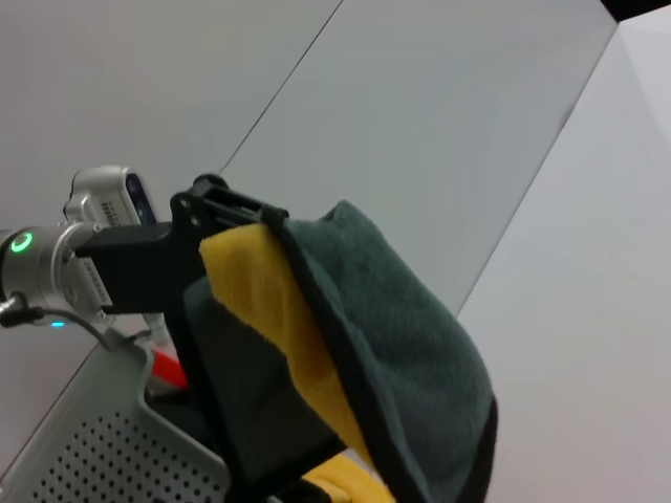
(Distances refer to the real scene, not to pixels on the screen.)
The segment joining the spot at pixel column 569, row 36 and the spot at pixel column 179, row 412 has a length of 76.8 cm.
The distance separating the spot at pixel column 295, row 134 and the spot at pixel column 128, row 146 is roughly 19.0 cm.
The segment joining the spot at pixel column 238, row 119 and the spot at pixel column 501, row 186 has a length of 37.9 cm.
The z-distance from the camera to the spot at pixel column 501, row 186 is 88.2 cm.
